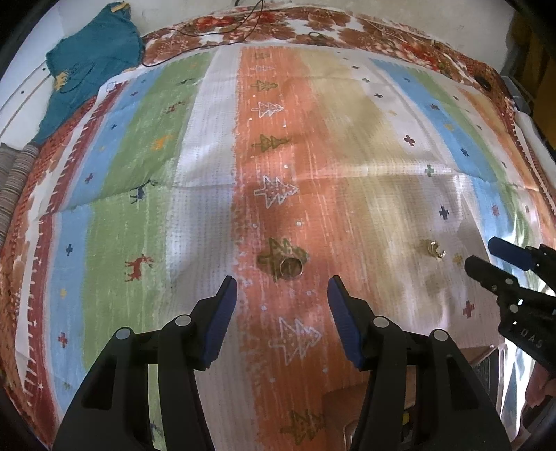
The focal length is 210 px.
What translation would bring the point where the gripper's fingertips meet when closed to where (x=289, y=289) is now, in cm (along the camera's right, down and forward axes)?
(0.7, 1.4, 3.7)

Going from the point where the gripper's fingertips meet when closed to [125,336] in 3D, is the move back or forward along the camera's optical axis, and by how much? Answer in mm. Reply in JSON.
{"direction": "back", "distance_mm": 70}

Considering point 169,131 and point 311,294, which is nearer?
point 311,294

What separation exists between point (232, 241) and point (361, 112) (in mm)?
249

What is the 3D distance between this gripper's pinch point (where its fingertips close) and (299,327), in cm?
5.1

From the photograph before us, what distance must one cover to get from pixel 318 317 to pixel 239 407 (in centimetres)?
9.9

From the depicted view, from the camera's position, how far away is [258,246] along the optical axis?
181 mm

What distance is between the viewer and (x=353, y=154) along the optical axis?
0.733 ft

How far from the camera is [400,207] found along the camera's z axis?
0.199 meters

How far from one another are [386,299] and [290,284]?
0.087 m

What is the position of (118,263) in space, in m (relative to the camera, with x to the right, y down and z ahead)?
(-0.162, 0.034, 0.165)

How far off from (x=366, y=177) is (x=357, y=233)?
0.067 meters

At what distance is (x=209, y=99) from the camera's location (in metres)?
0.261

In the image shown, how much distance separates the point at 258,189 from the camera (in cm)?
20.4

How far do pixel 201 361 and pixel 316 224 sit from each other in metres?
0.152

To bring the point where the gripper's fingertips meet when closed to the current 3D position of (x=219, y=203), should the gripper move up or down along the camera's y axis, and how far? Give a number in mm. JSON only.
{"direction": "up", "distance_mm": 58}

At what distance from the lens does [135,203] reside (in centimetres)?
18.9

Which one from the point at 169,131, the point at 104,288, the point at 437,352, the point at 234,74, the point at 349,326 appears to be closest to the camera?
the point at 437,352

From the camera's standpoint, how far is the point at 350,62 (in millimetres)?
344

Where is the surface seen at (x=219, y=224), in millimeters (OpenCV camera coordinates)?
(-56, -4, 187)

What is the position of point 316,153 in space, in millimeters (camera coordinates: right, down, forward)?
(38, -83, 223)

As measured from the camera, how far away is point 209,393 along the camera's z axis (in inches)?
4.82

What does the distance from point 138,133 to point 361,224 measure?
321 mm

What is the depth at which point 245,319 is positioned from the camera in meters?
0.152

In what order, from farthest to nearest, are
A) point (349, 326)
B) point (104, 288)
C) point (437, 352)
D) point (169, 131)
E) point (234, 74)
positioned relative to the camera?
point (234, 74), point (169, 131), point (104, 288), point (349, 326), point (437, 352)

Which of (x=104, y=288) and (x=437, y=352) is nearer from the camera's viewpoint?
(x=437, y=352)

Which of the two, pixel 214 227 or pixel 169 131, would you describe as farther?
pixel 169 131
